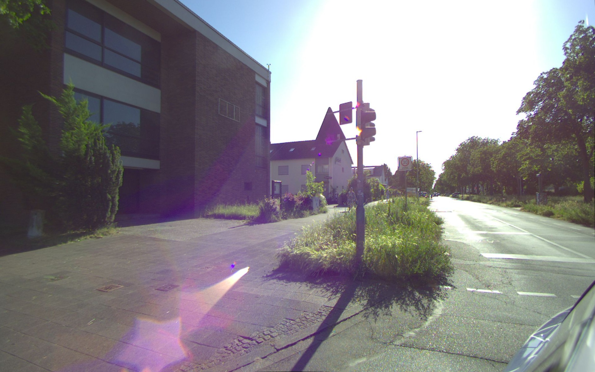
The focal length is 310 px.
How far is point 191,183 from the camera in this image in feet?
51.7

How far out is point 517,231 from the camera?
11242 mm

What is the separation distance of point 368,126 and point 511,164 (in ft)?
126

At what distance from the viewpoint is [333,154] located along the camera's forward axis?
1674 inches

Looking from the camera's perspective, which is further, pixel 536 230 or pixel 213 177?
pixel 213 177

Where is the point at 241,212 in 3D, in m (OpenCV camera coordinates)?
(-2.64, 1.49, 15.77)

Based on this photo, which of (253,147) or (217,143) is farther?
(253,147)

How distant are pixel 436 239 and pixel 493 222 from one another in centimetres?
723

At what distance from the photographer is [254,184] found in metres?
21.0

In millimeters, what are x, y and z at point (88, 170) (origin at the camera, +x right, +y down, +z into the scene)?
(-6315, -362, 9459)

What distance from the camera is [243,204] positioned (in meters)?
18.2

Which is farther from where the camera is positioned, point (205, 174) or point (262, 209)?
point (205, 174)

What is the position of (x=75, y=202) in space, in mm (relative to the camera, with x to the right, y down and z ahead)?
(-6638, 583, 9383)

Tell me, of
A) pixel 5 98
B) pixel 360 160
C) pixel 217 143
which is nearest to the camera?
pixel 360 160

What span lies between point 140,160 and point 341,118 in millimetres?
12224

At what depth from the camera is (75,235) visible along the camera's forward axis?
942 cm

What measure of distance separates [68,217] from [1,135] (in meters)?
6.31

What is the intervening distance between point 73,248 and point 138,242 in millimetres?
1541

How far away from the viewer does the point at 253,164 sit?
20925 mm

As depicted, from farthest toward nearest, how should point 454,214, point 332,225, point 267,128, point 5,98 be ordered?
point 267,128 > point 454,214 > point 5,98 > point 332,225

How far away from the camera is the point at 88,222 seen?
9828 millimetres

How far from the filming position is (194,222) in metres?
13.3

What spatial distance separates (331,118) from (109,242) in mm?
7139
